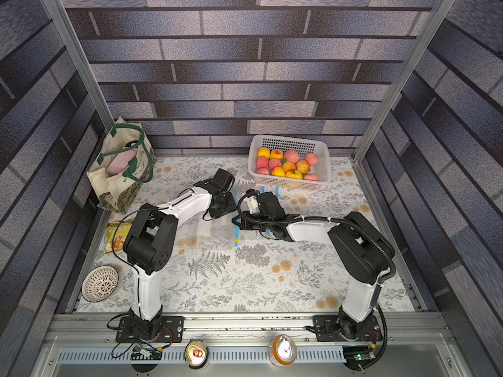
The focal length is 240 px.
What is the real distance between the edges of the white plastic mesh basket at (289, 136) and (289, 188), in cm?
27.2
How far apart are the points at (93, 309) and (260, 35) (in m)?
1.079
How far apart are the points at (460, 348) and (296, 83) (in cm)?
101.4
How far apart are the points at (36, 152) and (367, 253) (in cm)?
88.9
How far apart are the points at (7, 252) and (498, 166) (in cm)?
124.6
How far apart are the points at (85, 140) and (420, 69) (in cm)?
126.8
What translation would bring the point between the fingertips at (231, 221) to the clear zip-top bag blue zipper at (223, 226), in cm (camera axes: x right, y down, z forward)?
-3.2, 2.9, 4.4
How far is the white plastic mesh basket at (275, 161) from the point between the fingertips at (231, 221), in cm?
37.3
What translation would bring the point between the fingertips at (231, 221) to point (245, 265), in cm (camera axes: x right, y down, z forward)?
5.1, 15.3, -4.6
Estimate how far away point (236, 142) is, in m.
1.220
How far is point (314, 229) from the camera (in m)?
0.604
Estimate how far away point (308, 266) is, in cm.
88.4
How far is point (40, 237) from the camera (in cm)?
71.8
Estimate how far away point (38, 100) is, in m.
0.704
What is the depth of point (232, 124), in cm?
114.0
